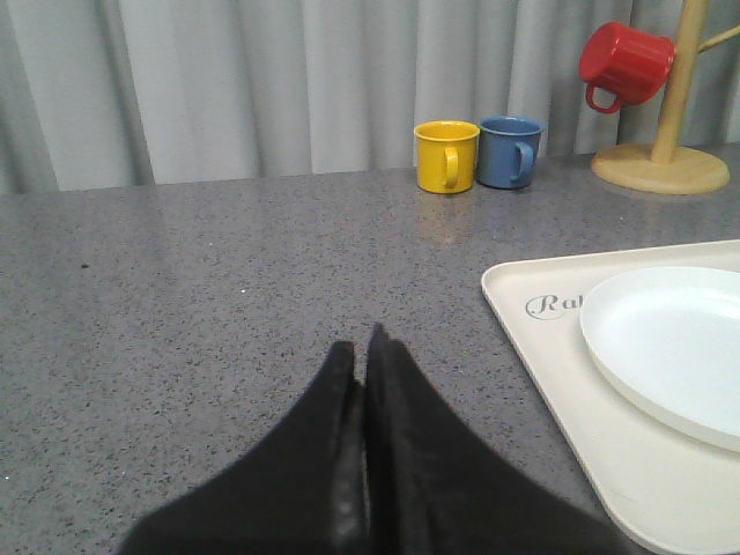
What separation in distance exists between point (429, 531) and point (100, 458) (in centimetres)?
32.5

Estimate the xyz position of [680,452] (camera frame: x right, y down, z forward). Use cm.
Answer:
(17.1, 11.1, 31.6)

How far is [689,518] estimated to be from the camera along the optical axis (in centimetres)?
28.0

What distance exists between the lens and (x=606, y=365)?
35.7cm

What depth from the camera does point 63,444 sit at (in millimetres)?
339

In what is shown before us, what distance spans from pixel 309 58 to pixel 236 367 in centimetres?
41.5

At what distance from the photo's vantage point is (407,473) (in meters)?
0.073

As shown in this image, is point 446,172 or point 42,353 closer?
point 42,353

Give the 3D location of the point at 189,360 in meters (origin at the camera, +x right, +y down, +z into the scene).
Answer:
(-0.129, 0.077, 0.404)

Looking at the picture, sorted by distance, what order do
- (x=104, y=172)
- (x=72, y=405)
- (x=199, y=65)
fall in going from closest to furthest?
(x=72, y=405), (x=199, y=65), (x=104, y=172)

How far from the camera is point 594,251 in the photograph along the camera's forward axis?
1.723 ft

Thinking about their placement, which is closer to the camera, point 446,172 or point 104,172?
point 446,172

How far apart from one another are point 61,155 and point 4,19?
0.515 ft

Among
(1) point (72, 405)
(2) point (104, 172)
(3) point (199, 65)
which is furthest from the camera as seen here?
(2) point (104, 172)

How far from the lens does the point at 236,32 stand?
2.143ft

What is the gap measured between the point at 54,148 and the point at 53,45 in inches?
4.73

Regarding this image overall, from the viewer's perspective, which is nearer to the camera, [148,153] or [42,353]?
[42,353]

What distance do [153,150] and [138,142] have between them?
3.0 centimetres

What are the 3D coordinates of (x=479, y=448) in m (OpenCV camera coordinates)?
(0.015, 0.027, 0.078)

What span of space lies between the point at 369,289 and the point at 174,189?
0.349 metres

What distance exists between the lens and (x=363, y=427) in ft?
0.362

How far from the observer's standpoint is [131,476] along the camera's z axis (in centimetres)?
31.6

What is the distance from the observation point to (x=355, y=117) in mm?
708
